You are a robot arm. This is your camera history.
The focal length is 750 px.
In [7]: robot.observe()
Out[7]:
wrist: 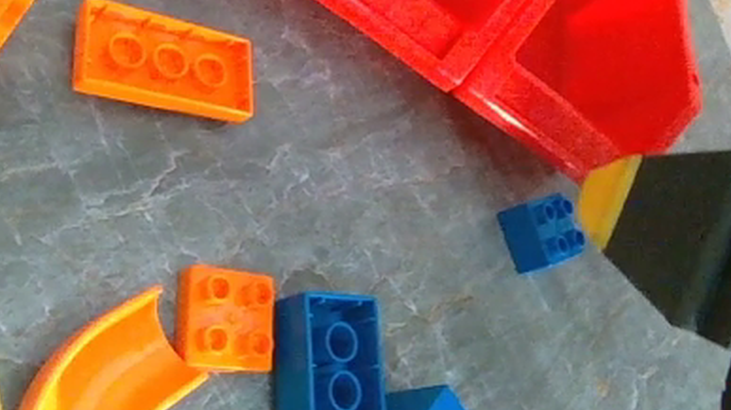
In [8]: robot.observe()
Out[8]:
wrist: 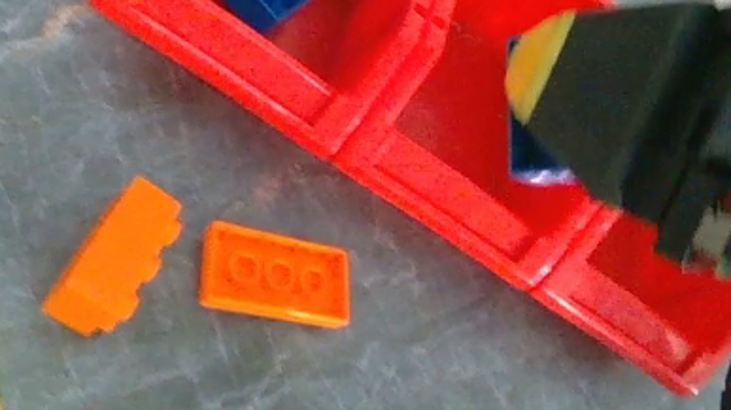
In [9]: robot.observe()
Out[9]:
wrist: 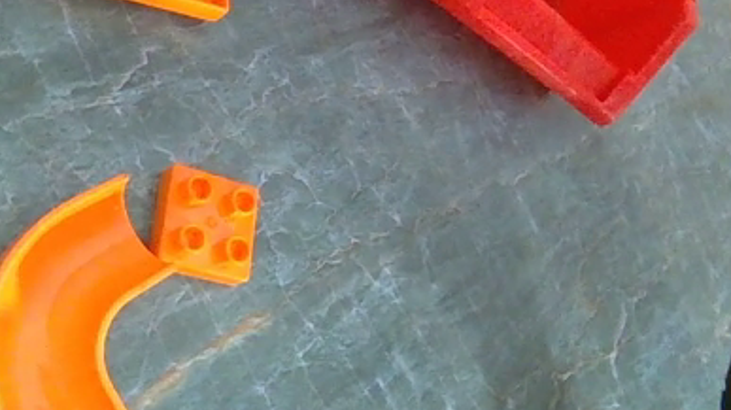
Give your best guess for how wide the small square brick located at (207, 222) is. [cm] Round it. 3 cm
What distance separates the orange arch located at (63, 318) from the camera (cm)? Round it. 19 cm
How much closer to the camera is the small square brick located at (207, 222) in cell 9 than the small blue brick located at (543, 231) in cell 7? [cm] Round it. 12 cm
